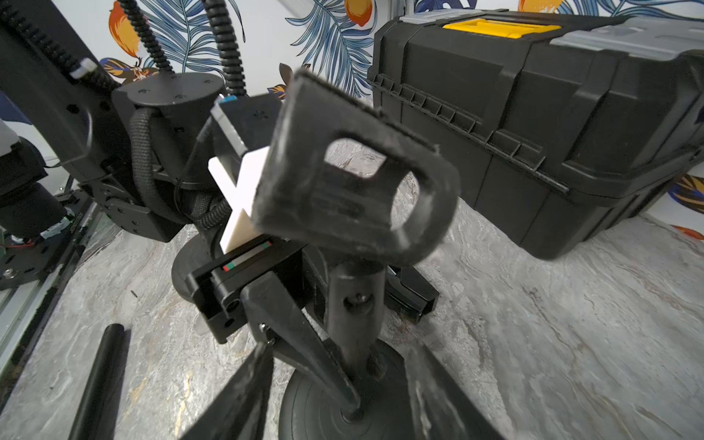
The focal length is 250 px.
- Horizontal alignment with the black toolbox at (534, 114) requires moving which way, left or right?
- right
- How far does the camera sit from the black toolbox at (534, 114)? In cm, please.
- around 23.0 centimeters
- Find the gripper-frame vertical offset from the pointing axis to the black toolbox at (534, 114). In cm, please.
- up: 6.4 centimeters
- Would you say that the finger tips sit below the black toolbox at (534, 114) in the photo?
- yes
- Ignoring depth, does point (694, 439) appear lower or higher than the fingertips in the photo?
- lower
